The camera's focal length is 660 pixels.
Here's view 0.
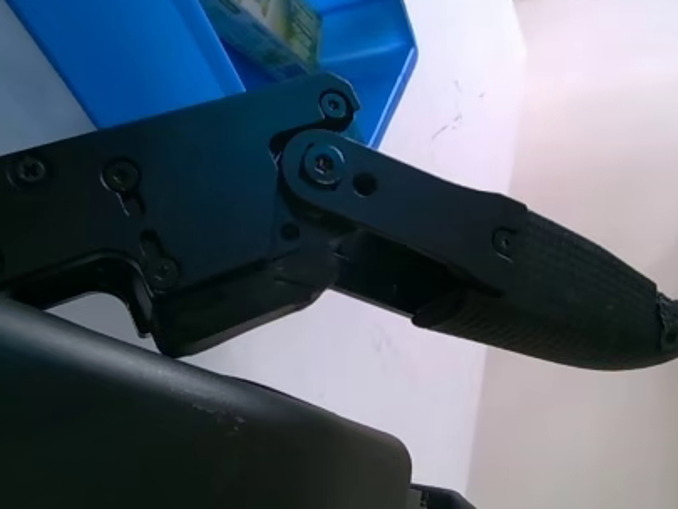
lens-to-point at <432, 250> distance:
0.09 m
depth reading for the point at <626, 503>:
0.55 m
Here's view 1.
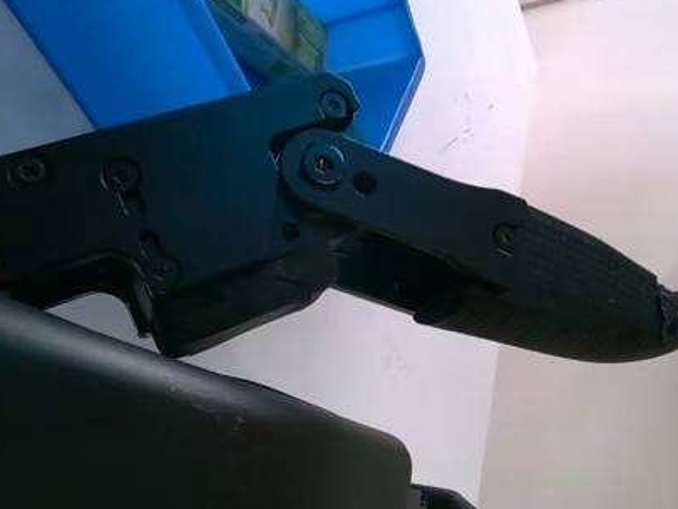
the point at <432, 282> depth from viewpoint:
0.09 m
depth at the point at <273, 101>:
0.09 m
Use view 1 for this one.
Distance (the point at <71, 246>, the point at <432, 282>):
0.05 m
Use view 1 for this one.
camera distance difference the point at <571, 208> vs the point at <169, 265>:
0.65 m
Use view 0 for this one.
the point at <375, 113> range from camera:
0.30 m
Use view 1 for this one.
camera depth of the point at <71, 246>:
0.08 m
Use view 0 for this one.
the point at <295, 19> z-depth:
0.32 m
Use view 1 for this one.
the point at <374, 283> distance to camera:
0.10 m
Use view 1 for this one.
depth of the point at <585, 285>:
0.09 m
